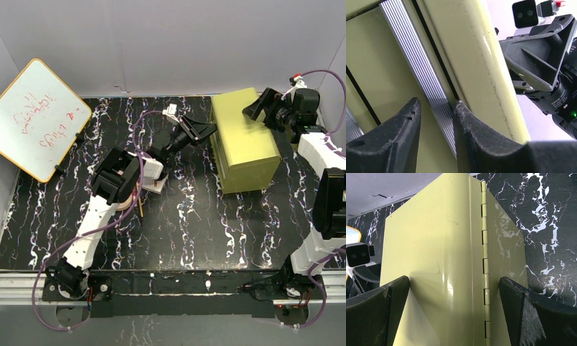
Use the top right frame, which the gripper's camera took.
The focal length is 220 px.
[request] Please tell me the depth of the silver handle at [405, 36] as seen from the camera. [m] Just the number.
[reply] 0.121
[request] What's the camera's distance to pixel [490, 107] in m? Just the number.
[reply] 0.145
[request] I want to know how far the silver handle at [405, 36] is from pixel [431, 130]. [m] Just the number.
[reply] 0.067
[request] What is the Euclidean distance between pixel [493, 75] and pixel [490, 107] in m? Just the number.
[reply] 0.022
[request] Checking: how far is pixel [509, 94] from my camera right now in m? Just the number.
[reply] 0.146
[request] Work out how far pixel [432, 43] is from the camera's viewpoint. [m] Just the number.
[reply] 0.129
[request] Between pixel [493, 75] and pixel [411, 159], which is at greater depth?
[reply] pixel [493, 75]
